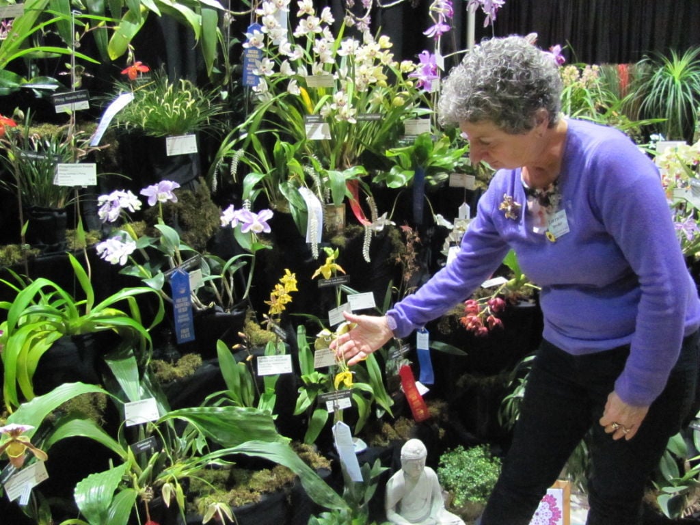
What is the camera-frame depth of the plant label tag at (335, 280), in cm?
217.5
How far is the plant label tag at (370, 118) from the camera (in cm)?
242.9
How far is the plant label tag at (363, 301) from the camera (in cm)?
223.0
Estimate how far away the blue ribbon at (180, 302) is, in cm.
197.9
